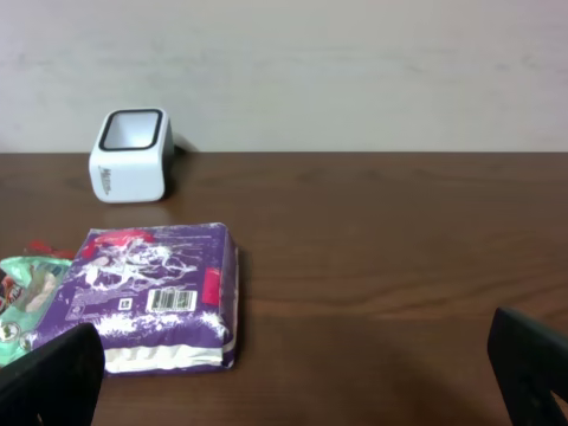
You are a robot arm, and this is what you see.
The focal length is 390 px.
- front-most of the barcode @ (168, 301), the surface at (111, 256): barcode @ (168, 301)
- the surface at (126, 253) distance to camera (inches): 12
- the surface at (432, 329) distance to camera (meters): 0.30
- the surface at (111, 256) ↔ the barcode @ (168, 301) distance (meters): 0.07
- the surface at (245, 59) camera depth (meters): 0.54
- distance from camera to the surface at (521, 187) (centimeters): 50
